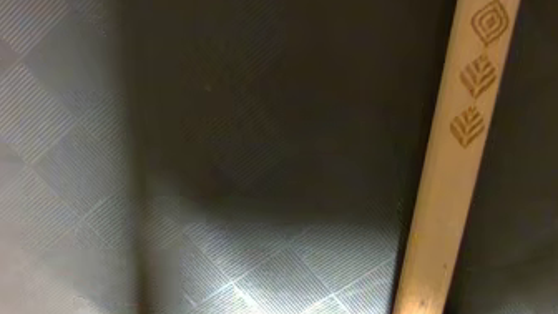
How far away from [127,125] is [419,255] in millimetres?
53

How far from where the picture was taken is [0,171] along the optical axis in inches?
3.69

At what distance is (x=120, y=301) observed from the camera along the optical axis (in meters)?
0.101

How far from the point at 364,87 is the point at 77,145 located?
4.9 centimetres

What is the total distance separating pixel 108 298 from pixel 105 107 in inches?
1.47

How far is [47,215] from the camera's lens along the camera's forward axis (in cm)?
9.6

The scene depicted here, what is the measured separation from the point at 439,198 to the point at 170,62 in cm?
4.8

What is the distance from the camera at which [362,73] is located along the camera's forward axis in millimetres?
83

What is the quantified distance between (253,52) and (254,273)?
0.039m

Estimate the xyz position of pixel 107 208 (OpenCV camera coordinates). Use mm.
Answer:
(-30, 9, 95)

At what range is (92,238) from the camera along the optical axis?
0.318 feet

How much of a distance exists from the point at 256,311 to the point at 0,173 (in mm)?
52

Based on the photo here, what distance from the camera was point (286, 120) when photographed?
0.087m

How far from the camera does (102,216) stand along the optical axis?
3.75 inches

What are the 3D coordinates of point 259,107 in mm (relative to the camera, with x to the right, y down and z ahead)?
(-3, -8, 86)

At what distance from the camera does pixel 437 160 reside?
0.275 ft

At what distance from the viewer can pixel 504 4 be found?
0.075 m

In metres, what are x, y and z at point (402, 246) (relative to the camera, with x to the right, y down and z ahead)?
(0.021, 0.016, 0.093)
